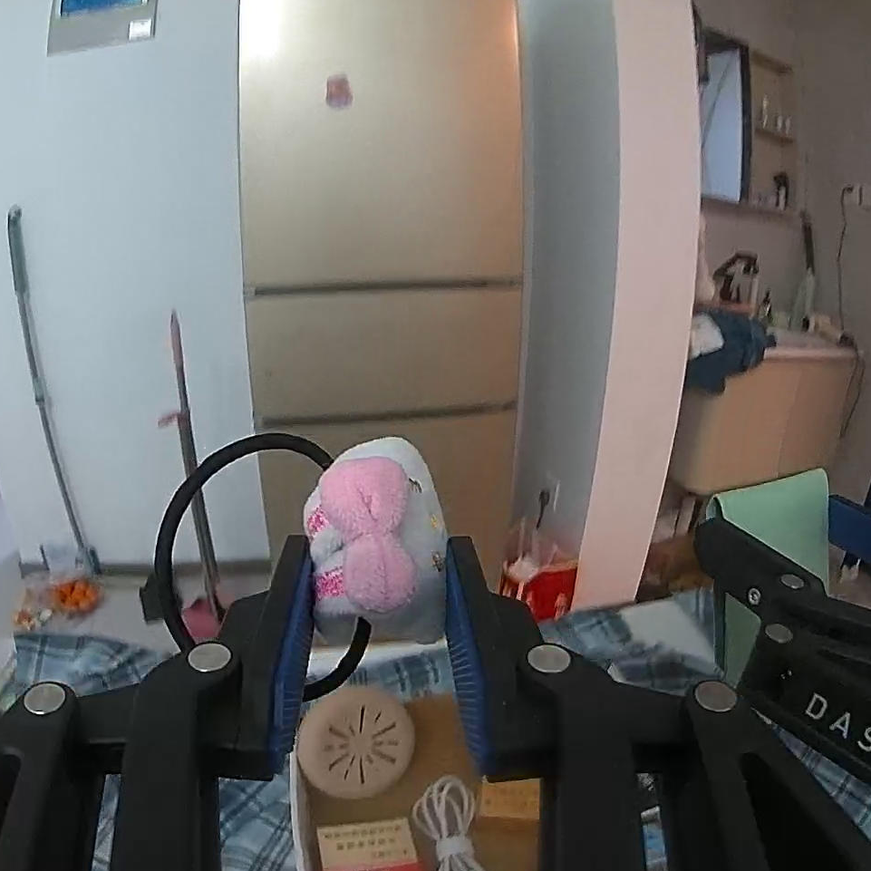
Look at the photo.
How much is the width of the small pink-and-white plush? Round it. Around 0.03 m across.
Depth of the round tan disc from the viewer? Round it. Somewhere near 0.31 m.
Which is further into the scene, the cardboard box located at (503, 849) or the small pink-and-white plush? It would be the cardboard box.
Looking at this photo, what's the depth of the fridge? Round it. It's 0.80 m away.
